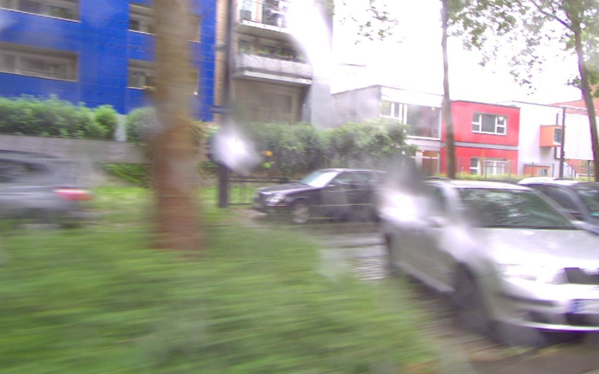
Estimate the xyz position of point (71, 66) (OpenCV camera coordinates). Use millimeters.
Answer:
(-10898, -5521, 22547)

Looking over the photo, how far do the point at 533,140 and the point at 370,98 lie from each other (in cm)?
1675

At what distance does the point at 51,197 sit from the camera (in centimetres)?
705

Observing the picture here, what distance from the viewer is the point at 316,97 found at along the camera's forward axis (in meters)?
29.5

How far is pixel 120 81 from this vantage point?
77.6 ft

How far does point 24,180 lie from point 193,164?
3776mm

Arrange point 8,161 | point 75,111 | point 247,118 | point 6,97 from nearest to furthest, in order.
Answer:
point 8,161
point 6,97
point 75,111
point 247,118

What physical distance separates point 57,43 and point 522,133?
36.6m

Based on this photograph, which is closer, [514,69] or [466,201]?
[466,201]

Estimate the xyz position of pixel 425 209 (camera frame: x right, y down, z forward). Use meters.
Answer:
(1.52, 0.26, 5.66)

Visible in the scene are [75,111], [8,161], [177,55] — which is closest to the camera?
[177,55]

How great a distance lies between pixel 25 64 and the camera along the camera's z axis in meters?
21.6

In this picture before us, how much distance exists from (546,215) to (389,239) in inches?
119

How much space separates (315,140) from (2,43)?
52.4 ft

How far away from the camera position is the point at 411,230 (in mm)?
5968

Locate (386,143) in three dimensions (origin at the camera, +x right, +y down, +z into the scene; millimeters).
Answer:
(4926, -2368, 26605)

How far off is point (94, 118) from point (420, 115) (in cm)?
2874

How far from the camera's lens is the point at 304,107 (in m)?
29.6

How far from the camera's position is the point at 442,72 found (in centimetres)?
1665

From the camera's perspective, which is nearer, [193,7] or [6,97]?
[193,7]

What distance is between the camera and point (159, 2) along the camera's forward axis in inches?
172

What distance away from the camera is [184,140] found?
429cm

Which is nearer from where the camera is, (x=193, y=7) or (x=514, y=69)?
(x=193, y=7)
